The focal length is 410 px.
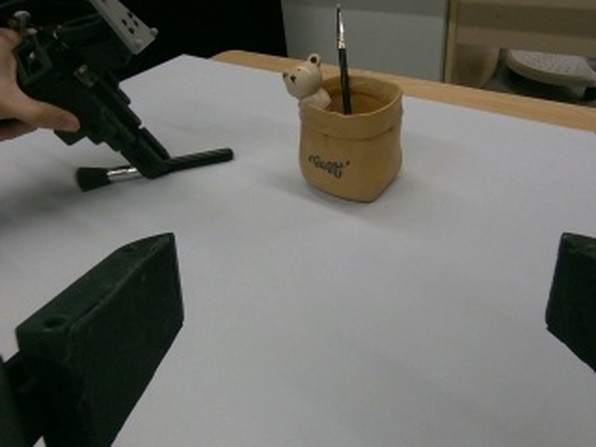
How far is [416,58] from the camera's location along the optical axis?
148.0cm

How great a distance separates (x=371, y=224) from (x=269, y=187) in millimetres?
104

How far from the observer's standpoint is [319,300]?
254mm

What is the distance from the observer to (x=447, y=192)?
1.039 ft

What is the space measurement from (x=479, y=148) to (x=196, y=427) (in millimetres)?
315

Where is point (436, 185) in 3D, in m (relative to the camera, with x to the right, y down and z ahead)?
(0.115, -0.031, 0.326)

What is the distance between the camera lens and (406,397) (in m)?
0.199

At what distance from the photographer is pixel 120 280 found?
2.81 inches

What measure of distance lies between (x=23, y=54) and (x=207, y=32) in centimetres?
127.9

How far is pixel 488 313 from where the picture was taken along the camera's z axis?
0.227m

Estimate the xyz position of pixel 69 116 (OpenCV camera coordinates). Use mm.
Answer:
(-181, -85, 334)

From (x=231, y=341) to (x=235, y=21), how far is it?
1.550 meters

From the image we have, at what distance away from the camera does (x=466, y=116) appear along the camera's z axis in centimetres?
40.5

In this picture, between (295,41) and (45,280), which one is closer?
(45,280)

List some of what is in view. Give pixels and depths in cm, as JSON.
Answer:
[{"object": "makeup brush", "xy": [198, 159], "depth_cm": 39.8}, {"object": "thin brush", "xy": [343, 77], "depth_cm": 31.9}]

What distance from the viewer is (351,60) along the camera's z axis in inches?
65.09

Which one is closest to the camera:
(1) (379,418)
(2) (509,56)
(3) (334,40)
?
(1) (379,418)

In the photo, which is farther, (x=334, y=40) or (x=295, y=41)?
(x=295, y=41)
